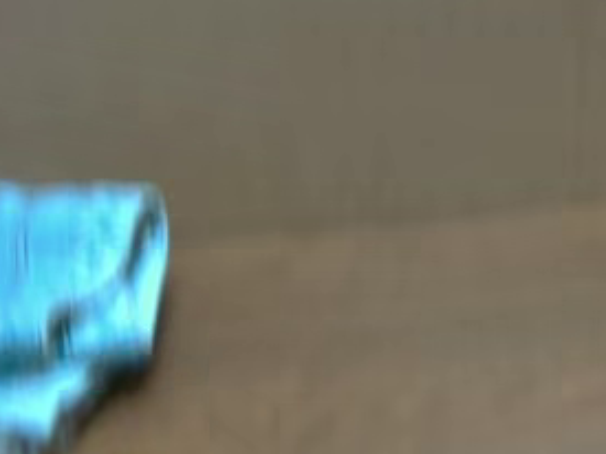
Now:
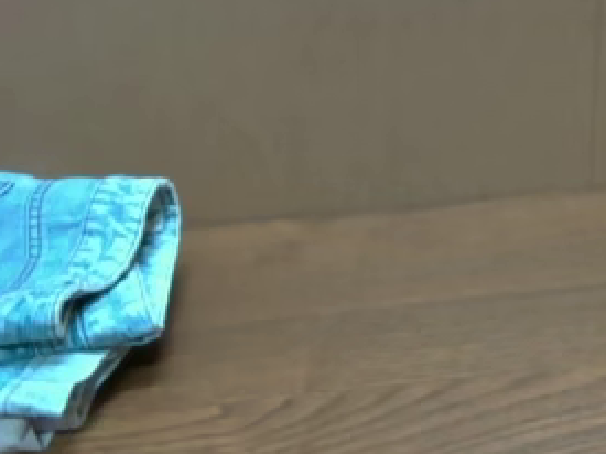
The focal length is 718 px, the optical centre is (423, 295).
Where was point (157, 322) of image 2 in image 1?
[144, 337]
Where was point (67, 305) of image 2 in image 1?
[53, 320]
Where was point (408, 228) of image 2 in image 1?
[397, 242]
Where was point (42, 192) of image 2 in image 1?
[29, 204]
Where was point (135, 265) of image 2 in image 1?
[123, 279]
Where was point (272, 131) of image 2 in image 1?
[260, 146]
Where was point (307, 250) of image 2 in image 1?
[296, 264]
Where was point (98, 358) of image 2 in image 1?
[84, 373]
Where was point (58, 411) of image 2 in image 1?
[44, 427]
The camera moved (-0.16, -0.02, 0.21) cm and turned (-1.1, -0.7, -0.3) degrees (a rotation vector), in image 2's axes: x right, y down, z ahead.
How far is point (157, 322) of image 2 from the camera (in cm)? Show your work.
Same point in image 1: (144, 337)
Lens distortion: small
Without the rotation = (144, 337) rotated by (1.1, 0.7, 0.3) degrees = (154, 322)
Disparity in x = 154 - 157 = -3 px, too small to triangulate
Depth: about 41.2 cm
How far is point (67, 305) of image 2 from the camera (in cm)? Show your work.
Same point in image 1: (53, 320)
Lens distortion: small
Without the rotation = (53, 320) rotated by (1.1, 0.7, 0.3) degrees = (64, 304)
Disparity in x = 64 - 67 = -3 px, too small to triangulate
Depth: about 38.0 cm
